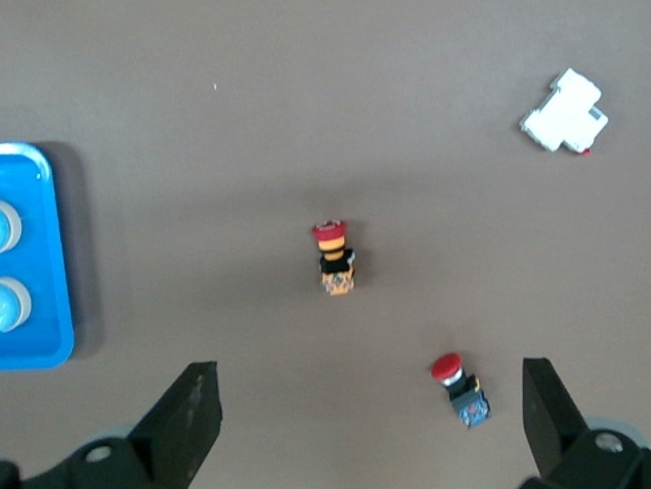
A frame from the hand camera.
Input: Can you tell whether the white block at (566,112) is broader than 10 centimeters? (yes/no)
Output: No
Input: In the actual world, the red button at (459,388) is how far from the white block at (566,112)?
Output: 33 centimeters
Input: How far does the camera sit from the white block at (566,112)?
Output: 53 centimeters
